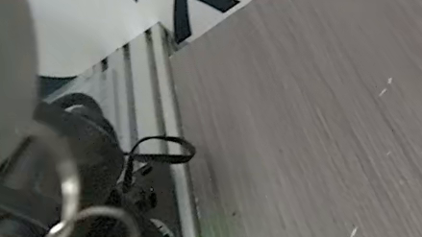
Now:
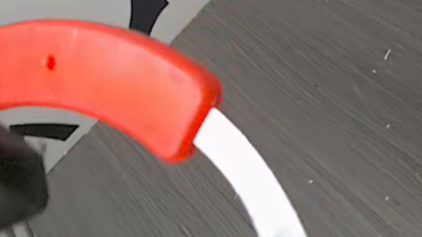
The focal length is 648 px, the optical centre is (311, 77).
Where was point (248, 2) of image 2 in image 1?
out of view
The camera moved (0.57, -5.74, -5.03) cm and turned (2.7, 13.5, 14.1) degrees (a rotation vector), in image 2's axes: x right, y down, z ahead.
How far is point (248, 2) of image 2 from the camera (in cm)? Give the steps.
Match in image 1: out of view, so can't triangulate
Depth ≈ 67.4 cm
